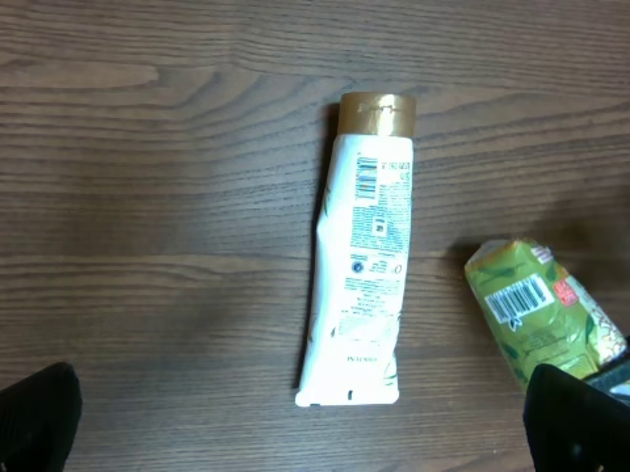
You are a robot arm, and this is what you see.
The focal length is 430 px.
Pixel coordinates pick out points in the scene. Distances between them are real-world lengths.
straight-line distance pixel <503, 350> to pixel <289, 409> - 15.0cm
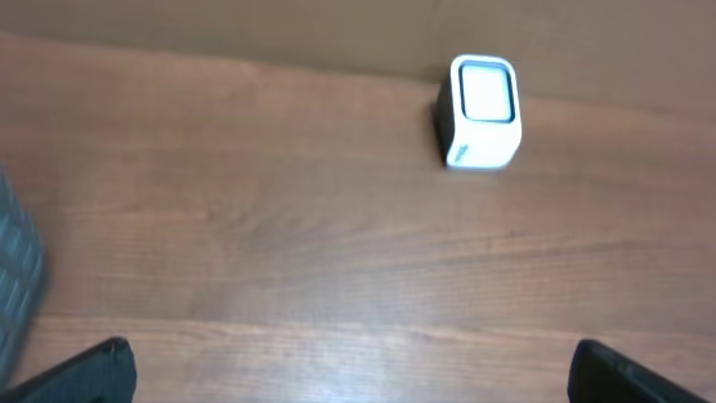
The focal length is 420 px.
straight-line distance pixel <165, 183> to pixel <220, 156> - 7.1cm
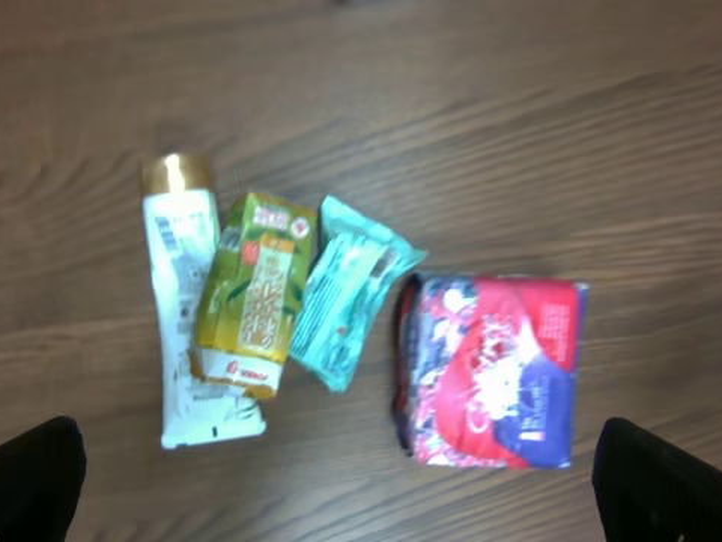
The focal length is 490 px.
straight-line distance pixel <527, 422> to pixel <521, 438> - 1.3cm
